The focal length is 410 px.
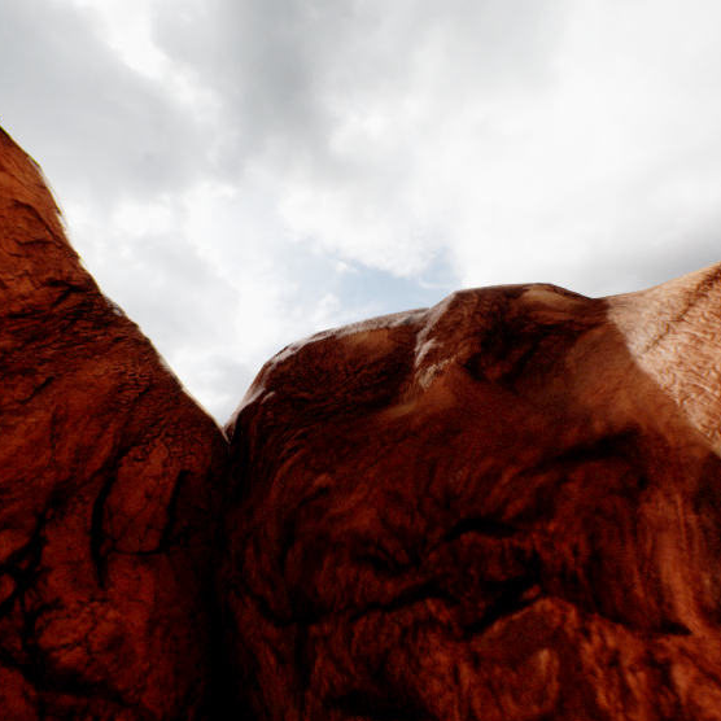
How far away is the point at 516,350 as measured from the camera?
8.44 m

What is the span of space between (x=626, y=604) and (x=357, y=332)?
910 cm

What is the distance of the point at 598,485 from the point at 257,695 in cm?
811

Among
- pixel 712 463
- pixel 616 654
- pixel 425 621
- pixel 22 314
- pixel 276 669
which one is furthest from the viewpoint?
pixel 22 314

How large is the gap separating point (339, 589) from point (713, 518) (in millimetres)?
5444

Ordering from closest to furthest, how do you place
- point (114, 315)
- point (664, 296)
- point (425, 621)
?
point (425, 621), point (664, 296), point (114, 315)

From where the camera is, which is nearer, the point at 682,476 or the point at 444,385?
the point at 682,476

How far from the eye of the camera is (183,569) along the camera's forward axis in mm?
9896

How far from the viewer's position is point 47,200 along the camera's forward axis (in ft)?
33.4

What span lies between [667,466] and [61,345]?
11562mm

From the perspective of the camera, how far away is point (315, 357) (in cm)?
1293

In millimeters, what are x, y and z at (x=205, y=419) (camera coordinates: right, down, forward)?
(-4510, 1719, 12053)

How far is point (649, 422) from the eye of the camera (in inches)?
231

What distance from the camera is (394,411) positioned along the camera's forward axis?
924 cm

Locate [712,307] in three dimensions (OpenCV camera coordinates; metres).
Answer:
(4.93, -0.73, 5.85)

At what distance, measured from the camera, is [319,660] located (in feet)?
23.1

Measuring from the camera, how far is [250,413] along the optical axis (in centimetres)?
1234

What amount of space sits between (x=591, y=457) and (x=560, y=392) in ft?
4.71

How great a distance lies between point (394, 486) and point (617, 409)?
3.80 m

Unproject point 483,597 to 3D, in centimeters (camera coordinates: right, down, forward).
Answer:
(163, 315, 560)

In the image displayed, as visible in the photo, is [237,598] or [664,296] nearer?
[664,296]

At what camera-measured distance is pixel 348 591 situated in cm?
709
